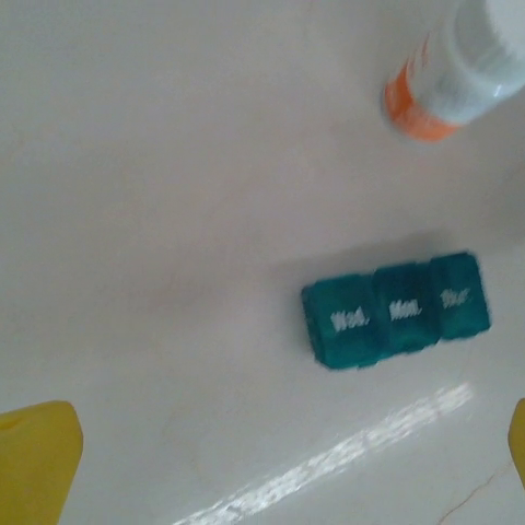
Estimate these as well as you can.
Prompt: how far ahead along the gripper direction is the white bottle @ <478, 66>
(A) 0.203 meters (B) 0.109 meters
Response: B

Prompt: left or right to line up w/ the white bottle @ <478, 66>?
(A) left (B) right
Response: B

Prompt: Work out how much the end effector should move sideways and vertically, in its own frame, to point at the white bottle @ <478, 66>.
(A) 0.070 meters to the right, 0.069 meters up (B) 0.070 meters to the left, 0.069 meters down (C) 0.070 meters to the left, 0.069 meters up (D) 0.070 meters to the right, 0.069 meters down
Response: A

